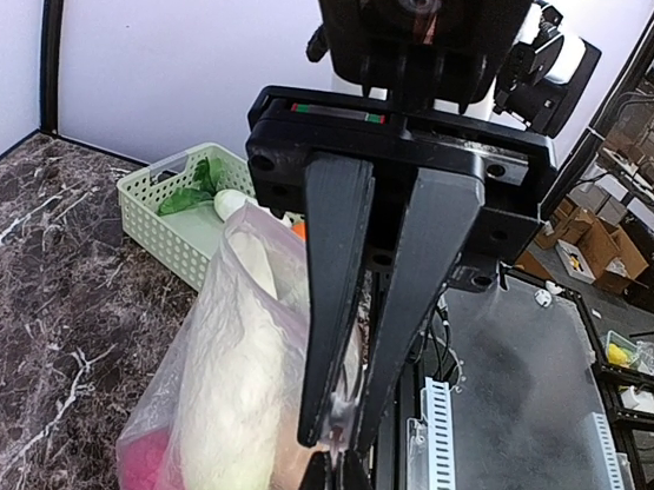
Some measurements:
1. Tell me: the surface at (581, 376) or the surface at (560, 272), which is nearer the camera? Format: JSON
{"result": "surface at (581, 376)"}
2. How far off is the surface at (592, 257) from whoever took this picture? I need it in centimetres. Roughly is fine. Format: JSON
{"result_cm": 277}
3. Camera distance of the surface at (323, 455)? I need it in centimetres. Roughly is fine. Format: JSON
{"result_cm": 8}
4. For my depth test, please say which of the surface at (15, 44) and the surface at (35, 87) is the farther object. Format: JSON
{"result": "surface at (35, 87)"}
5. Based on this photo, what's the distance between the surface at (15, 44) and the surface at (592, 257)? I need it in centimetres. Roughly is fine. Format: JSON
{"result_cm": 354}
